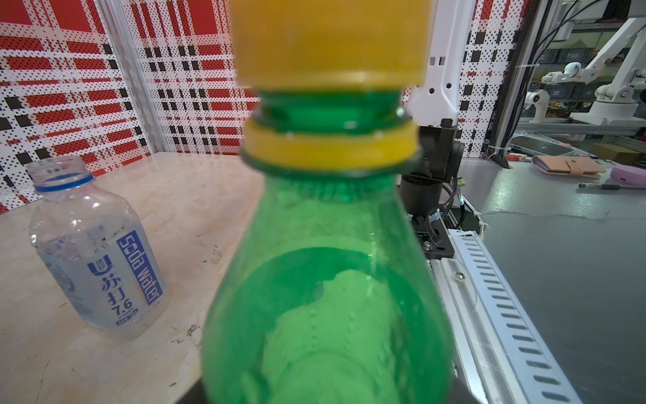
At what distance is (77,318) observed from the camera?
24.0cm

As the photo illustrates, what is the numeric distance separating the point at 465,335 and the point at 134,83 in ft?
3.13

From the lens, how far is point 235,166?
2.037 ft

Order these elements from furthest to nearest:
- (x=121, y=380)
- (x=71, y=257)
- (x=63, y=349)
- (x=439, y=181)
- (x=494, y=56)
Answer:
1. (x=494, y=56)
2. (x=439, y=181)
3. (x=63, y=349)
4. (x=121, y=380)
5. (x=71, y=257)

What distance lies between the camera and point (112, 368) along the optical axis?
19.9 cm

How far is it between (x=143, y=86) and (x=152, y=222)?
0.53 metres

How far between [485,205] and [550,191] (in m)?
0.17

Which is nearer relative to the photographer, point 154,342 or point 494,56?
point 154,342

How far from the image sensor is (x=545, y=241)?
0.34 metres

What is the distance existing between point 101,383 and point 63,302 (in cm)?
13.5

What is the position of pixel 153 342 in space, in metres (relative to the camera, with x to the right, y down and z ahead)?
(-0.166, 0.129, 0.217)

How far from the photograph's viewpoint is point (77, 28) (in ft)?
1.80

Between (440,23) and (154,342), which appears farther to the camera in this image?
(440,23)

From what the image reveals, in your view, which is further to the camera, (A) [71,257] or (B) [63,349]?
(B) [63,349]

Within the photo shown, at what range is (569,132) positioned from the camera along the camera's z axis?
2.845ft

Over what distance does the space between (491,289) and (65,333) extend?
458 mm

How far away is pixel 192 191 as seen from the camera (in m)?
0.49

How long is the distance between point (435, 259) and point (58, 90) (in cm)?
86.6

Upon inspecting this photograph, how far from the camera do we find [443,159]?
28.5cm

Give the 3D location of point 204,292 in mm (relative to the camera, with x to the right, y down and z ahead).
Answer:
(-143, 102, 265)

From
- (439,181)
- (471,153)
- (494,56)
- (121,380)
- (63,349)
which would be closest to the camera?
(121,380)

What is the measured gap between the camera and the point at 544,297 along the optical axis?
0.26 meters

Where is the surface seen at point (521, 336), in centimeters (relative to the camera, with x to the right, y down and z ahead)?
(18.9, 12.5, 22.1)
